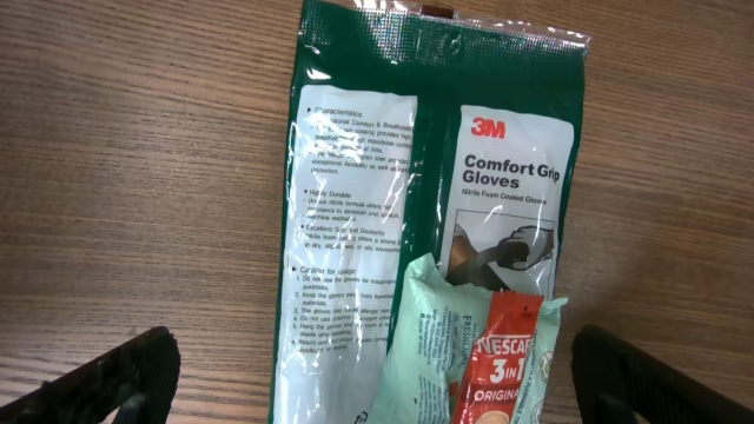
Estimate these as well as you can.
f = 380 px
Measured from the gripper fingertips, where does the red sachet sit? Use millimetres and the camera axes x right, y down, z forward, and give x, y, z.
(41, 22, 36)
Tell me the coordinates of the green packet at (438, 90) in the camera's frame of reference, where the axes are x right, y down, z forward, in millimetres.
(27, -55, 171)
